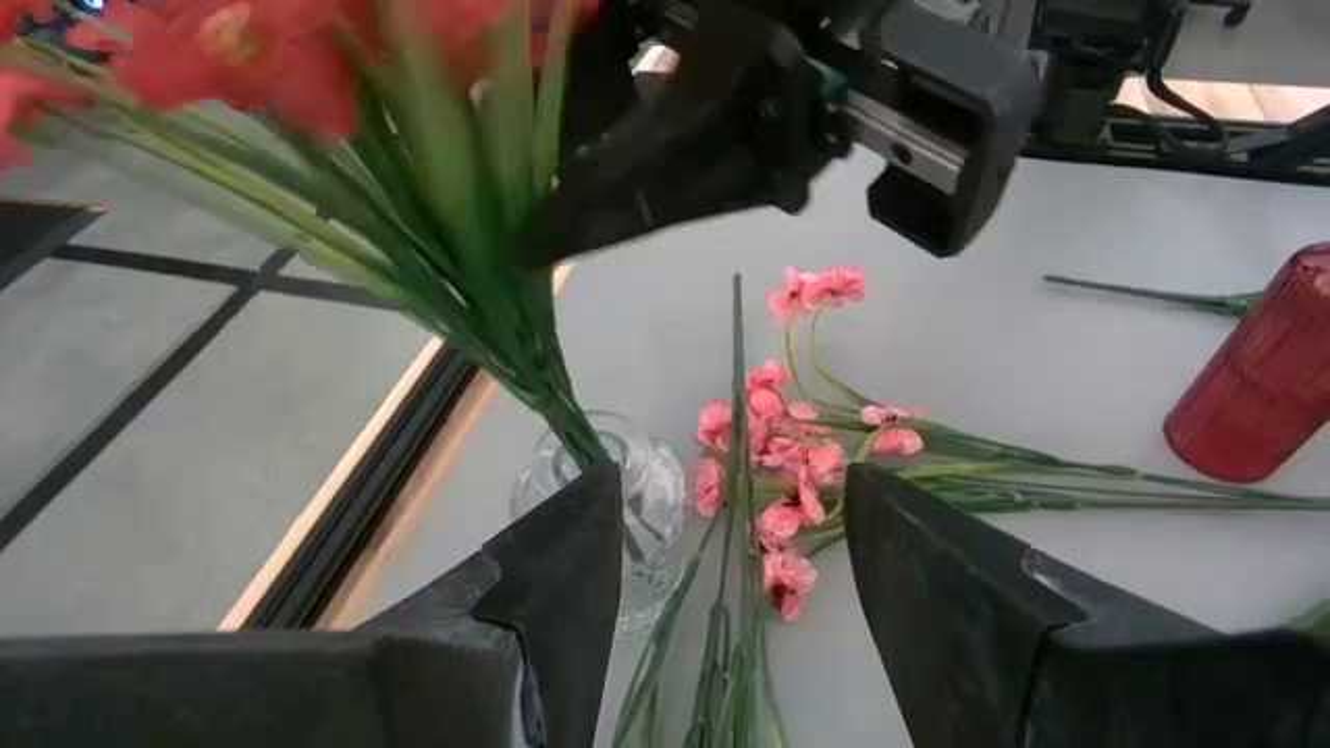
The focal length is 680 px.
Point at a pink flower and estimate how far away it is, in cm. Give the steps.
Pixel: (786, 570)
Edges: (789, 549), (789, 620)
Span in the image = 620 - 549 = 71 px
True span ~ 3.1 cm
Depth = focal length * true span / span in the image = 680 * 3.1 / 71 = 29.7 cm
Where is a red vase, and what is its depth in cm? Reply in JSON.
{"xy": [1249, 414], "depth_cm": 31.4}
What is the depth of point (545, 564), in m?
0.072
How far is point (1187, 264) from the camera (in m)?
0.446
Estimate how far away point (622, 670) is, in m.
0.294
